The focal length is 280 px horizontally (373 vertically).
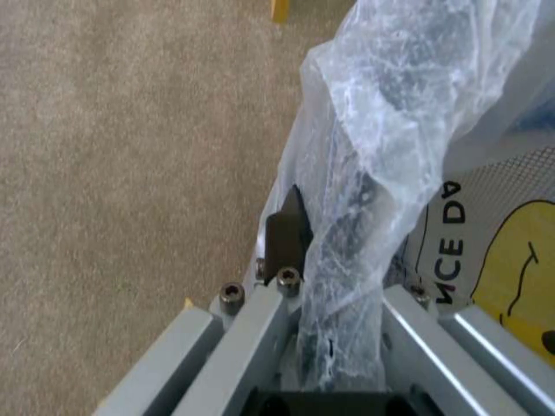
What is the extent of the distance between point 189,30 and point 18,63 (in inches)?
10.01

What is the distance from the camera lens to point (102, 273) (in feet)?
1.203

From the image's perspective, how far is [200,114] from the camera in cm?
45.1

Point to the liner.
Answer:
(370, 115)

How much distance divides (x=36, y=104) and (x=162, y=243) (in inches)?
9.61

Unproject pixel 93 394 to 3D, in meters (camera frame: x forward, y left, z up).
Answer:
(0.332, 0.219, -0.166)

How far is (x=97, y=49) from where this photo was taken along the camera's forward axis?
0.445 meters

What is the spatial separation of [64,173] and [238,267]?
26.3cm

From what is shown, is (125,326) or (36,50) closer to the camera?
(125,326)

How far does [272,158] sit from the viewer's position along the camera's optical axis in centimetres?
45.6

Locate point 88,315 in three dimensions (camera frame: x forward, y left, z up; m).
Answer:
(0.352, 0.238, -0.100)

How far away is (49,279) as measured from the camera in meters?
0.353

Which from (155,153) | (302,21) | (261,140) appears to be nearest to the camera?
(155,153)

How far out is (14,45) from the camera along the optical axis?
421 mm

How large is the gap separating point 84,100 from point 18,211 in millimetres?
146

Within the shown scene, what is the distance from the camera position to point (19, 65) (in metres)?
0.415

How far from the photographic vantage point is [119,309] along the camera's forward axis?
1.181 ft
